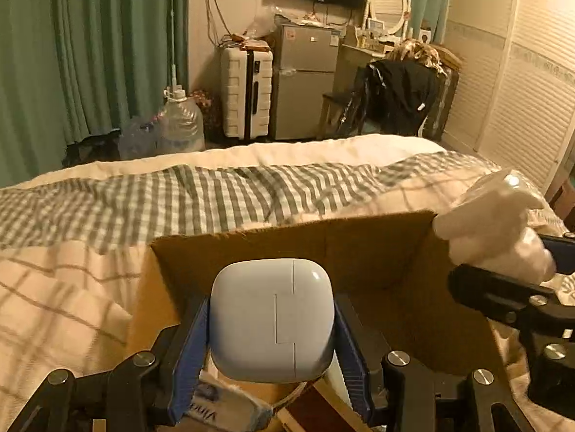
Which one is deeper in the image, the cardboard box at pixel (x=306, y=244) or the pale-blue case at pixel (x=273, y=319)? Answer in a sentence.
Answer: Of the pale-blue case at pixel (x=273, y=319) and the cardboard box at pixel (x=306, y=244), the more remote from the camera is the cardboard box.
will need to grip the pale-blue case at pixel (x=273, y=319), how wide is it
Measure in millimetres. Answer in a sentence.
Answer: The true width of the pale-blue case at pixel (x=273, y=319) is 46 millimetres.
